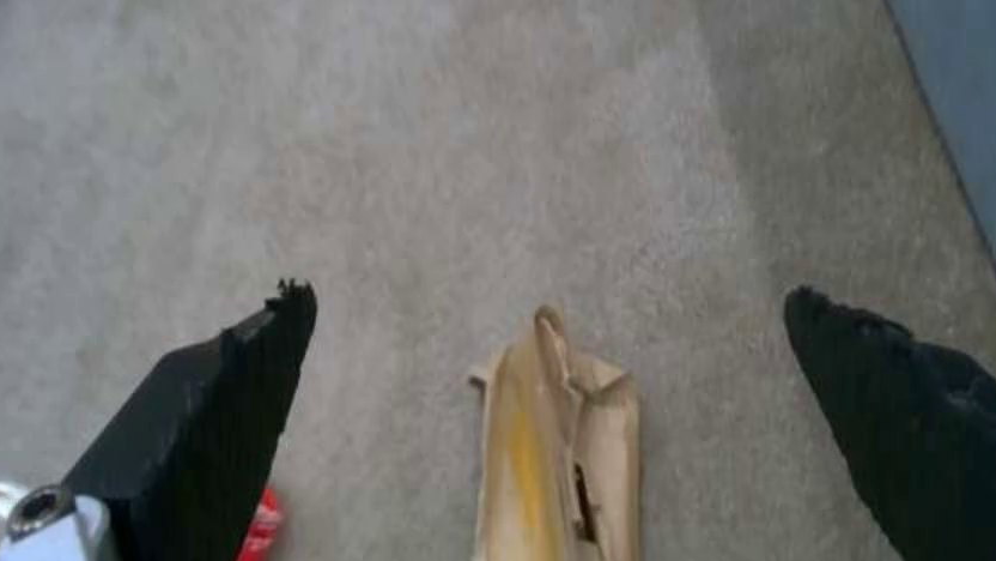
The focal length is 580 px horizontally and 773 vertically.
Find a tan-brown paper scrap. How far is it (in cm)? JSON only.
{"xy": [560, 510], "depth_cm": 26.1}
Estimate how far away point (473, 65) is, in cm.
48.6
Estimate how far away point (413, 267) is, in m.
0.409
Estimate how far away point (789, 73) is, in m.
0.407
